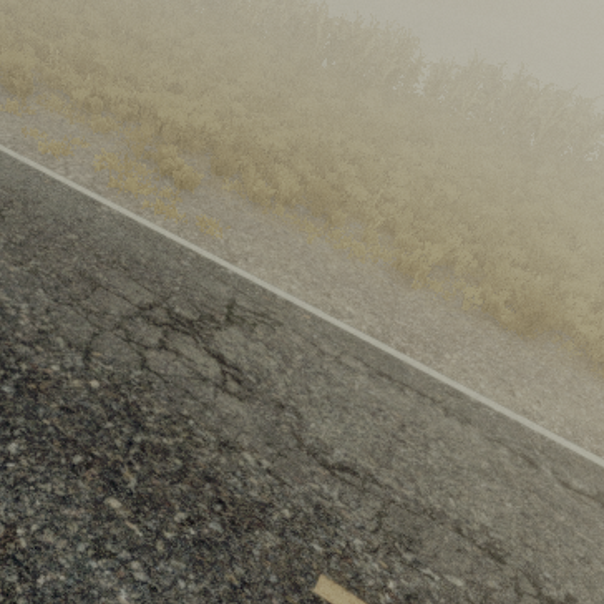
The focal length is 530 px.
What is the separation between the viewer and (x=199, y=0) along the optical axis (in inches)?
784

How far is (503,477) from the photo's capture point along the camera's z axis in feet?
19.8

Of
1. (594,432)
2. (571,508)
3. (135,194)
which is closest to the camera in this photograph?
(571,508)

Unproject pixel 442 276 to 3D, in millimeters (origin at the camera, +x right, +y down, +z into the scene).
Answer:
(2371, -396, 9865)

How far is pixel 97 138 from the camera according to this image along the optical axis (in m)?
9.98

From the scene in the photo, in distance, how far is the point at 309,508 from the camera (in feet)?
15.7

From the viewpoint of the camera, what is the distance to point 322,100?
620 inches

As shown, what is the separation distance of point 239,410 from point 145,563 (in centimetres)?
190

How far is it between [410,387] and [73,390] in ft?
13.2

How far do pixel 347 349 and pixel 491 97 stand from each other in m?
14.2

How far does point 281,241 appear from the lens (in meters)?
9.06

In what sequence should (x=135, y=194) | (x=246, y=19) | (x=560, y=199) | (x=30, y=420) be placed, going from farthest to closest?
1. (x=246, y=19)
2. (x=560, y=199)
3. (x=135, y=194)
4. (x=30, y=420)

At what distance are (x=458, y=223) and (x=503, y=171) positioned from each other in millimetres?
4089

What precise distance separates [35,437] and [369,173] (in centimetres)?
922

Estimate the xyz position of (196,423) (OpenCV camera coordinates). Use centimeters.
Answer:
(-107, 123, 510)

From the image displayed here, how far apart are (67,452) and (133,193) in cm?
541

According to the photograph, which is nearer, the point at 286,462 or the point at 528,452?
the point at 286,462

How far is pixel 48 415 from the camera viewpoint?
180 inches

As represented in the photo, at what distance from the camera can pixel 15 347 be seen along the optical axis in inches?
199

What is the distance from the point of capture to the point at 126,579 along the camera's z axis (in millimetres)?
3715

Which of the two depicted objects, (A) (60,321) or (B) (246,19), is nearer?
(A) (60,321)

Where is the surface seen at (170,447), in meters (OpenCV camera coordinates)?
(-1.26, 1.38, 4.77)

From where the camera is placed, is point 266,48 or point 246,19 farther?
point 246,19
